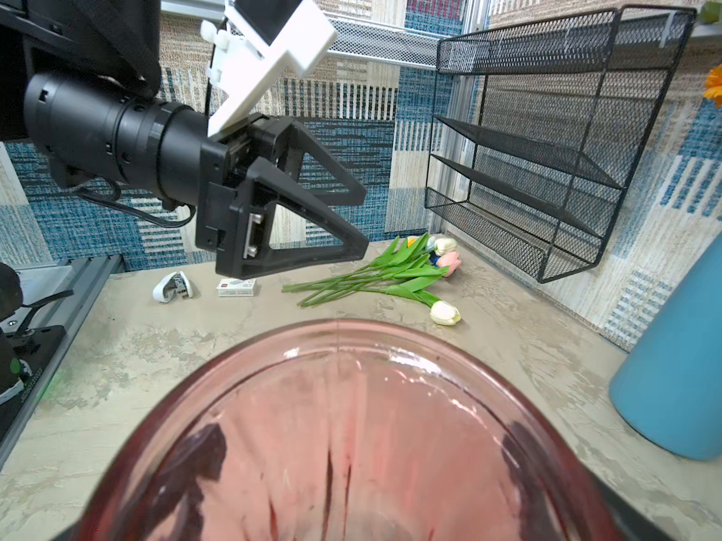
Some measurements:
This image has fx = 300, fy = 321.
(1) I'm wondering how far the surface at [602, 389] is from the surface at [441, 29].
Solution: ~69 cm
(2) I'm wondering how far the surface at [219, 483] is from the surface at [194, 354].
Solution: ~32 cm
(3) I'm wondering how far the surface at [37, 26] is from the surface at [152, 152].
Solution: ~7 cm
(4) The surface at [194, 354] or the surface at [219, 483]: which one is nearer the camera?
Solution: the surface at [219, 483]
(5) So how much further back is the surface at [441, 29] than the surface at [18, 386], then?
Solution: ~32 cm
(6) Quick one: depth of the surface at [37, 26]?
Solution: ~15 cm
(7) What's the camera depth reading for the surface at [602, 389]?
Solution: ~38 cm
(8) What's the distance from my viewpoint to the surface at [152, 152]?
Solution: ~18 cm
